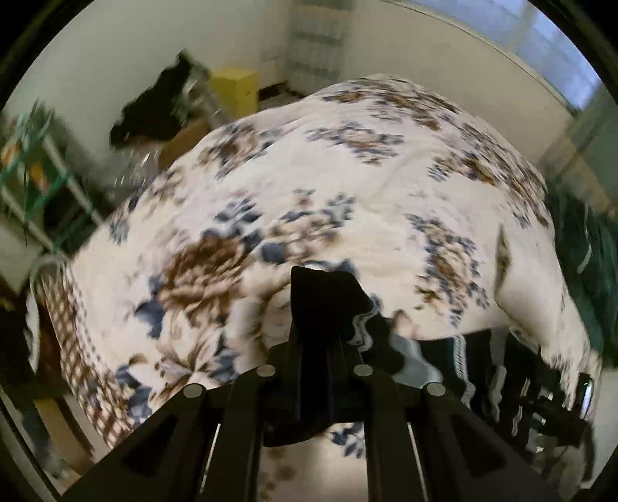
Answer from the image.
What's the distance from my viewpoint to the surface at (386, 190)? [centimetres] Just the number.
41.9
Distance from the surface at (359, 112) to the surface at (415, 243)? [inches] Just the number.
16.9
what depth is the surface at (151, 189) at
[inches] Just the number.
14.1
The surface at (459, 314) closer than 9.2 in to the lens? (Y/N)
N
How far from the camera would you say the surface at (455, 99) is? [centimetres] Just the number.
89.7
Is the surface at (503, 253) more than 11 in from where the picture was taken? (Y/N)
Y
